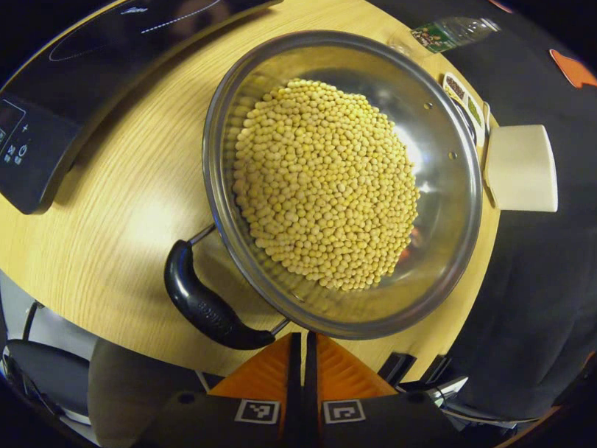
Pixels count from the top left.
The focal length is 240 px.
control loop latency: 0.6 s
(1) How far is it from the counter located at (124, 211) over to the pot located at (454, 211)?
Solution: A string stretched from the counter located at (124, 211) to the pot located at (454, 211) would measure 31 centimetres.
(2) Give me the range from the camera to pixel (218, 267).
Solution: From the viewpoint of this photo, pixel (218, 267) is 17 centimetres away.
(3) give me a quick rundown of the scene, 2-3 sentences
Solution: A wide metal pan with a black handle sits on a light wood-look surface, holding a big pile of small yellow, bean-like pieces. A black cooktop is at the upper left, with a clear bottle, a pale cup and a small divided tray along the right side. The gripper's orange and black fingers show at the bottom edge.
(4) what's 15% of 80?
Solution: 15% of 80 is 12.
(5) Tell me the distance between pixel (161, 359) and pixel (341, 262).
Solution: The segment joining pixel (161, 359) and pixel (341, 262) has a length of 20 centimetres.
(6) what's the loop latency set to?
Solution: 0.6 s
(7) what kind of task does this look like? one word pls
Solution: Cooking
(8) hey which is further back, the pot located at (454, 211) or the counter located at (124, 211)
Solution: Of the pot located at (454, 211) and the counter located at (124, 211), the one farther from the camera is the pot.
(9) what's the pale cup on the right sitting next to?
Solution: the small divided tray
